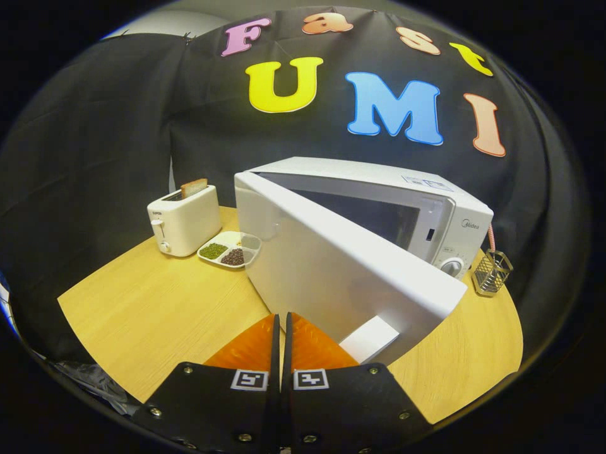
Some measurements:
1. closer one? the wooden counter at (161, 309) / the white divided tray at (226, 247)
The wooden counter.
2. closer one? the white toaster at (184, 221) / point (434, 222)
Point (434, 222).
3. closer one? point (391, 335) / the microwave at (432, 214)
Point (391, 335).
